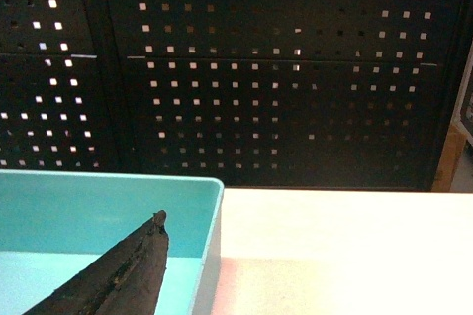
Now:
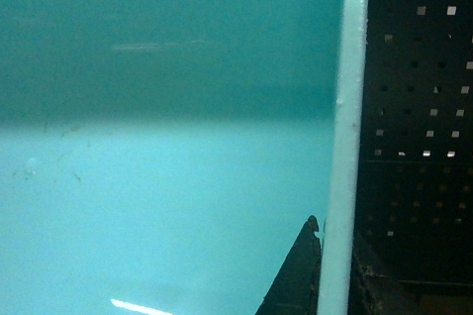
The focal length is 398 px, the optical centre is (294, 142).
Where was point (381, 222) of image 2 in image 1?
[303, 125]
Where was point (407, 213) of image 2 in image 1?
[324, 115]
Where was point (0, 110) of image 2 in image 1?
out of view
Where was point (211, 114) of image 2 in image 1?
out of view
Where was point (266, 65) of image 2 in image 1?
out of view
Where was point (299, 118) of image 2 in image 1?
out of view
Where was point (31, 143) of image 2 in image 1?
out of view
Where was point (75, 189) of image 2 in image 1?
out of view
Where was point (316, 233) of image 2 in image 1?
on the gripper
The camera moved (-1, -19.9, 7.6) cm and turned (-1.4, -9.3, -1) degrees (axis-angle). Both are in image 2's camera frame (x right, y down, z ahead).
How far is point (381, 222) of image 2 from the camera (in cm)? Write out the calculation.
Match in image 1: (303, 125)
Lens distortion: small
Corrected for the turn = (303, 125) rotated by (1.4, 9.3, 1) degrees = (369, 116)
Parallax in y = 116 - 222 = -106 px
Pixels from centre = 116 - 142 = -26 px
Depth = (focal length * move down - pixels from centre * move ahead) / parallax = (398 * (-19.9) - (-26) * 7.6) / (-106) = (-7920.2 - (-197.6)) / (-106) = -7722.6 / (-106) = 72.9 cm
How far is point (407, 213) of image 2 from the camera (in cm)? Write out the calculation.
Match in image 1: (324, 115)
Lens distortion: small
Corrected for the turn = (324, 115) rotated by (1.4, 9.3, 1) degrees = (391, 105)
Parallax in y = 105 - 213 = -108 px
Pixels from centre = 105 - 142 = -37 px
Depth = (focal length * move down - pixels from centre * move ahead) / parallax = (398 * (-19.9) - (-37) * 7.6) / (-108) = (-7920.2 - (-281.2)) / (-108) = -7639 / (-108) = 70.7 cm
